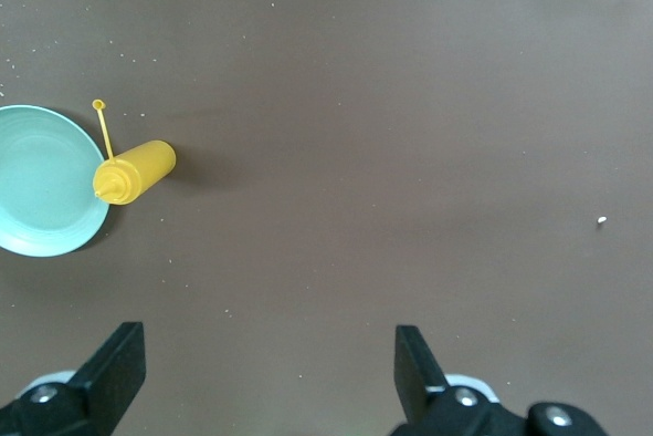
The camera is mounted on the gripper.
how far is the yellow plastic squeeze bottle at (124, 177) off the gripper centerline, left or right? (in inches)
Left by 6.3 in
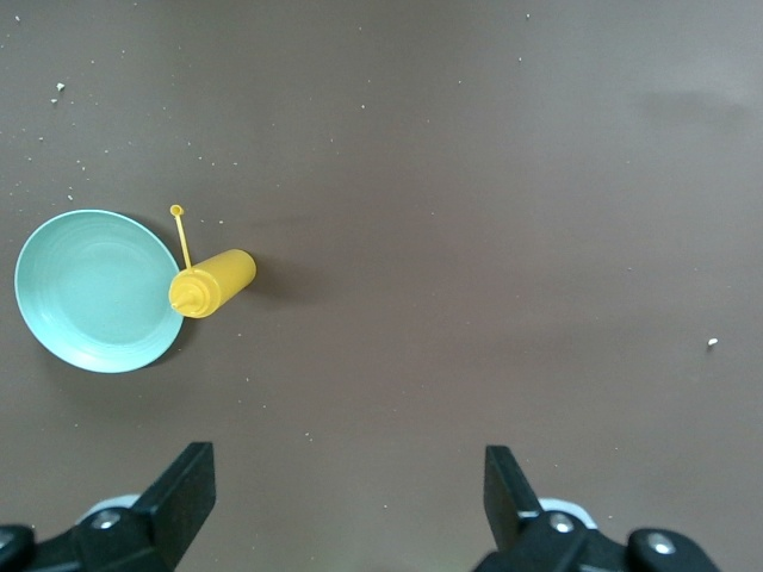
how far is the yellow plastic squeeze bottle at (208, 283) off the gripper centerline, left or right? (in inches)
Left by 5.9 in
